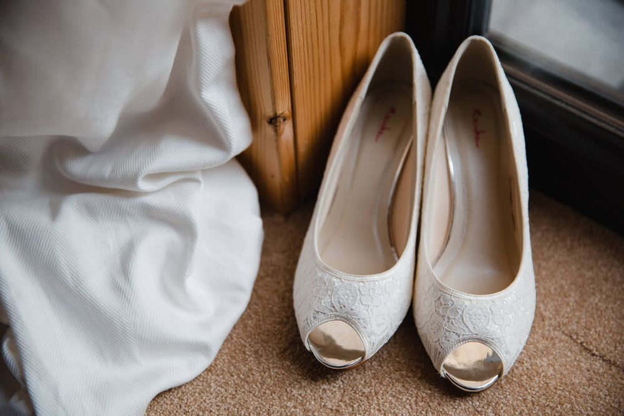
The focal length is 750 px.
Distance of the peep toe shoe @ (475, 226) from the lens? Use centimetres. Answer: 53.1 cm
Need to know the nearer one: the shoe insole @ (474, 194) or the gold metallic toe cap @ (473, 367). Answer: The gold metallic toe cap
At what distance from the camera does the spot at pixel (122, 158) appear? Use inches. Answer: 19.2 in
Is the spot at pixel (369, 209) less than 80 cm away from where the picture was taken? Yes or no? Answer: Yes
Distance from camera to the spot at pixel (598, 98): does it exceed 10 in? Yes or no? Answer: Yes
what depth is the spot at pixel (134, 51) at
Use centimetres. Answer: 44.6 cm
